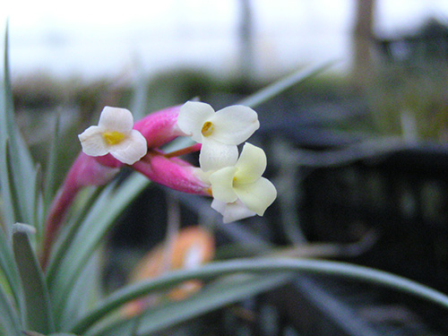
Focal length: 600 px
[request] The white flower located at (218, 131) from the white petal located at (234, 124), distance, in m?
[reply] Approximately 0.003 metres.
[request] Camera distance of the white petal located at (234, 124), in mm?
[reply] Its depth is about 111 millimetres.
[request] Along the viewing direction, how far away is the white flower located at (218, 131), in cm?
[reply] It's 11.1 centimetres away.
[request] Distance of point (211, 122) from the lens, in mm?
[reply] Maybe 111 millimetres.
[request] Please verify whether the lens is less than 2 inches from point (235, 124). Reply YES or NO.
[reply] NO.
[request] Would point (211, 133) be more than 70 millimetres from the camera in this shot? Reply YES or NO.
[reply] YES.
